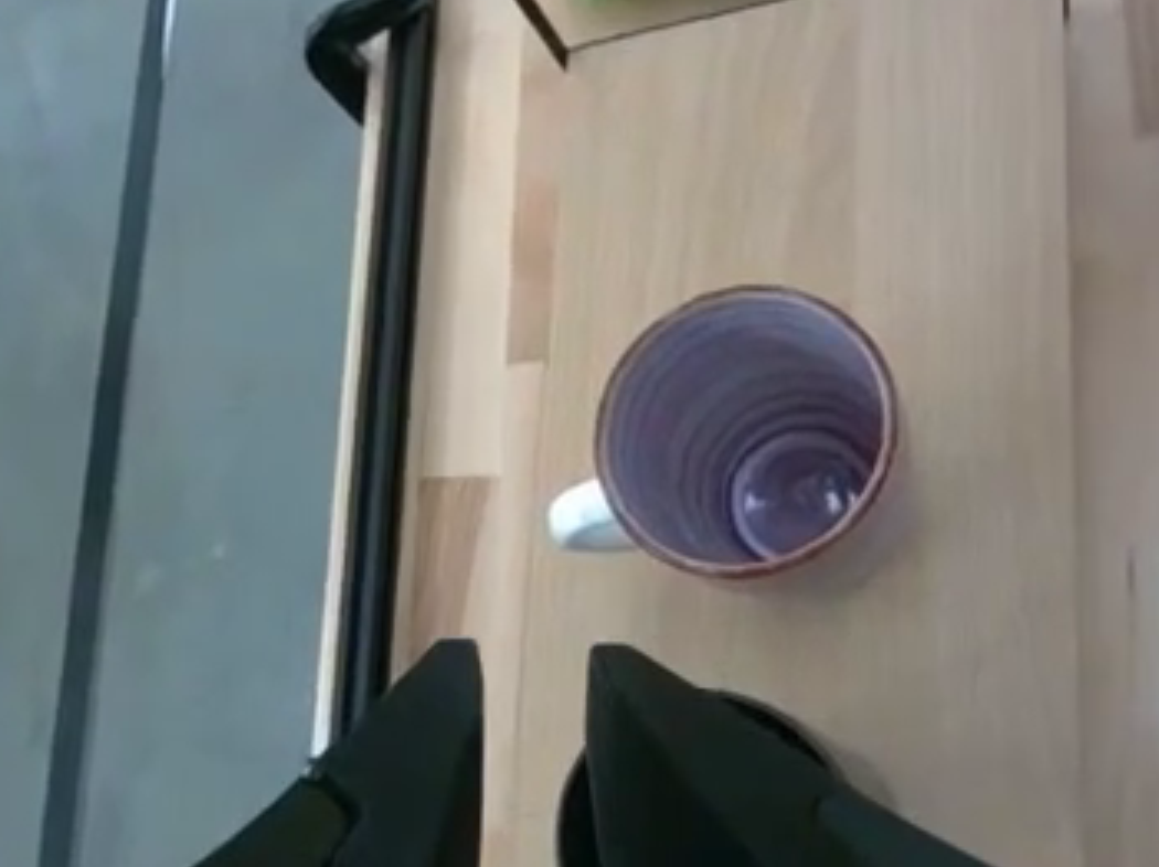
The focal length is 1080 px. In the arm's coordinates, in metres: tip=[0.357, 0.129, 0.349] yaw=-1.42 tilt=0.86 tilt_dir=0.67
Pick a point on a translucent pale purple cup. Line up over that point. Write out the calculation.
Translucent pale purple cup: at (746, 411)
Spot straight below the gripper: (950, 847)
Offset right in the image ≈ -0.032 m
Offset up in the image ≈ 0.141 m
Image right, in the arm's axes = (cos(yaw), sin(yaw)) = (cos(-1.42), sin(-1.42)) = (0.150, -0.989)
Image up, in the arm's axes = (-sin(yaw), cos(yaw)) = (0.989, 0.150)
Move = offset right × image right + offset up × image up = -0.032 × (0.150, -0.989) + 0.141 × (0.989, 0.150) = (0.135, 0.053) m
Goal = tip + move = (0.357, 0.129) + (0.135, 0.053) = (0.492, 0.182) m
Distance to move = √(0.135² + 0.053²) = 0.145 m
Lined up before the move (within 0.02 m)? 0.145 ≥ 0.02, so no
